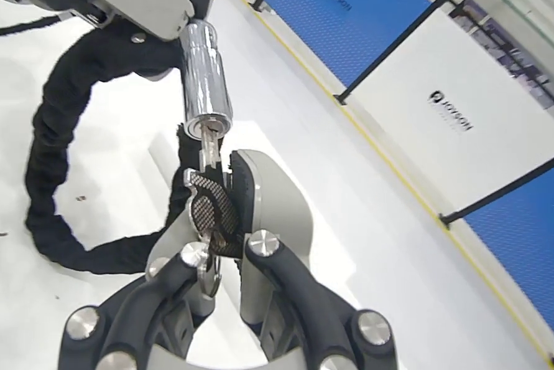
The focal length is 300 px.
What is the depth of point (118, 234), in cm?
33.1
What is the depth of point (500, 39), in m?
2.910
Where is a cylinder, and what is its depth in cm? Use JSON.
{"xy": [207, 104], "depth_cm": 12.4}
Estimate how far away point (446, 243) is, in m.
2.347
